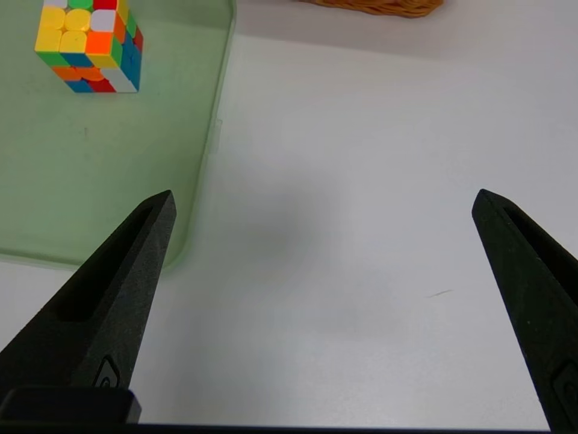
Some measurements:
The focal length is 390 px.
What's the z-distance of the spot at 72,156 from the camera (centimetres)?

32.2

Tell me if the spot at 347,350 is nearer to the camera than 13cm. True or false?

false

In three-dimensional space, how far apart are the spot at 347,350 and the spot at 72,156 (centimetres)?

27.1

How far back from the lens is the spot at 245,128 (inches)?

13.1

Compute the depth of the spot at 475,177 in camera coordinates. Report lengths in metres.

0.327

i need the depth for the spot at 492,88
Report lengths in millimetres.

347

